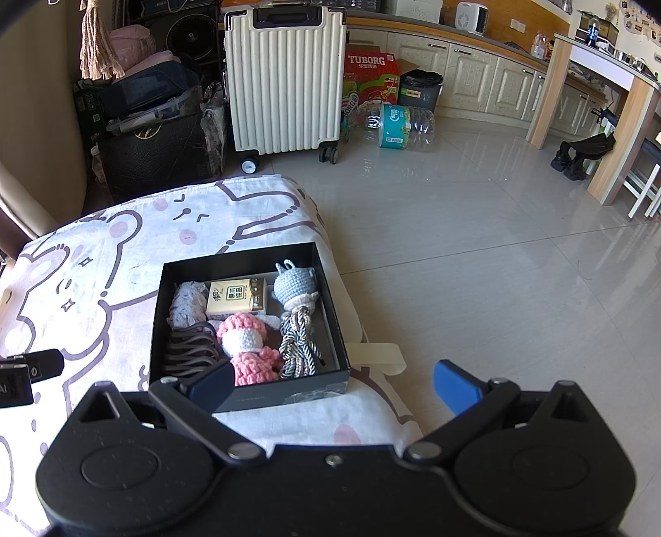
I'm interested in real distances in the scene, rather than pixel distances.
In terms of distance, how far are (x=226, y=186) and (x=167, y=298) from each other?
0.314m

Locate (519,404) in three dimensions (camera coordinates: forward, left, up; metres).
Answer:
(0.074, -0.053, -0.034)

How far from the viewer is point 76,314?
0.357 metres

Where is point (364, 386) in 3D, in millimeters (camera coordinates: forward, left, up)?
(341, -32, -114)

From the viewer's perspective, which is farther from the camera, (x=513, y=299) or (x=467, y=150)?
(x=467, y=150)

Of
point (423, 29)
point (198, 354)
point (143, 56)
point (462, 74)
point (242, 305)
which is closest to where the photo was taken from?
point (198, 354)

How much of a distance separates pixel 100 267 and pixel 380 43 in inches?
55.01

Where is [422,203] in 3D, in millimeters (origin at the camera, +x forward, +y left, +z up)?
(866, -253, 246)

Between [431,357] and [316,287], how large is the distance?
307 mm

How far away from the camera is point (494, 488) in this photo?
4.1cm

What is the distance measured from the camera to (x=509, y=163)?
45.46 inches

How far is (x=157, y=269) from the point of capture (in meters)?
0.426

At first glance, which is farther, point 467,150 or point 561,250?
point 467,150

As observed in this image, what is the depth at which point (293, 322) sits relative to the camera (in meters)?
0.334

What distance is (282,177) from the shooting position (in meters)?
0.608

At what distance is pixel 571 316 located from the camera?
0.639m

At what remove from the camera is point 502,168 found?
3.618 feet

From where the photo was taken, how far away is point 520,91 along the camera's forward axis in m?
1.370

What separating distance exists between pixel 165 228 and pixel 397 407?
0.482 metres

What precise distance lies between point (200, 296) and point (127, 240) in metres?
0.265

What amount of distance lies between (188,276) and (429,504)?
390 mm

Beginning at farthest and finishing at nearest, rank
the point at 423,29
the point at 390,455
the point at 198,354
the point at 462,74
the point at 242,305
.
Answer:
the point at 462,74 → the point at 423,29 → the point at 242,305 → the point at 198,354 → the point at 390,455

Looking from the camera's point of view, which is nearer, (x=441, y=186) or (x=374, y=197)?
(x=374, y=197)
